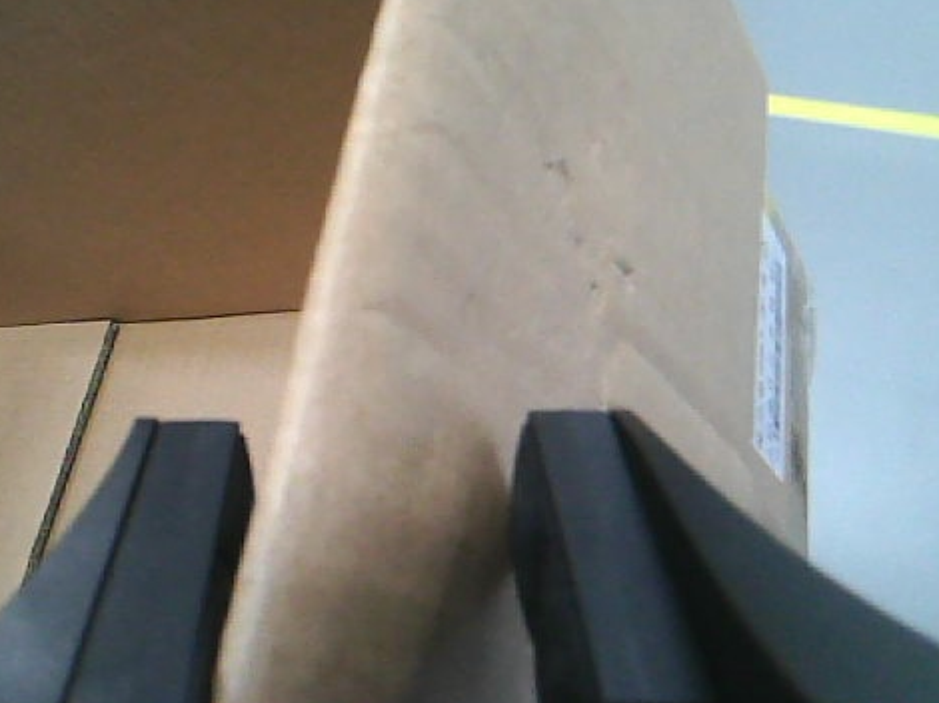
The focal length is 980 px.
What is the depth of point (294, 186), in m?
0.303
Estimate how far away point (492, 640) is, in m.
0.114
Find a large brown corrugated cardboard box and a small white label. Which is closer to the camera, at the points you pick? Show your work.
Large brown corrugated cardboard box: at (64, 70), depth ≈ 25.1 cm
Small white label: at (772, 434), depth ≈ 22.7 cm
Comparison: 22.7 < 25.1
Closer to the camera: small white label
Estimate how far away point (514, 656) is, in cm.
11.7
